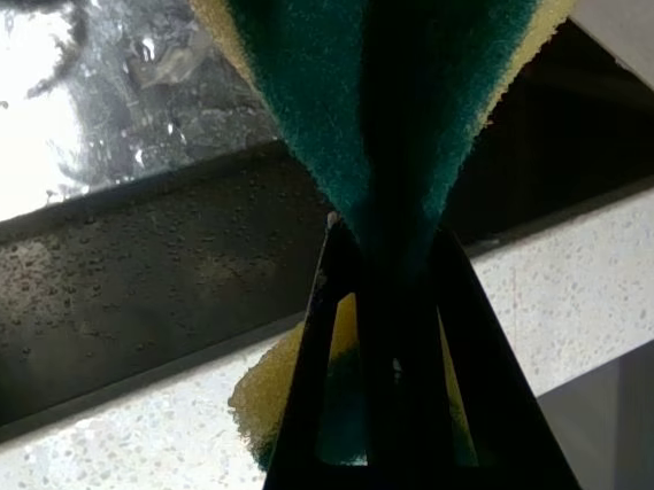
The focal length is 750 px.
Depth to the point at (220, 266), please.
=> 0.403 m
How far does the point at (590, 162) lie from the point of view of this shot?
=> 0.438 m
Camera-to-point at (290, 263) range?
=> 0.396 m
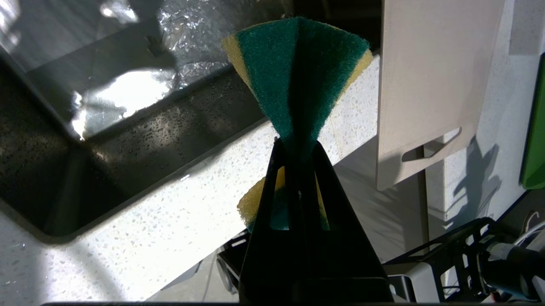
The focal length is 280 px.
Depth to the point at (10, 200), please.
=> 0.209 m
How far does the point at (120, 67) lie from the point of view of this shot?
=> 0.381 m
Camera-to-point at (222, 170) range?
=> 0.271 m
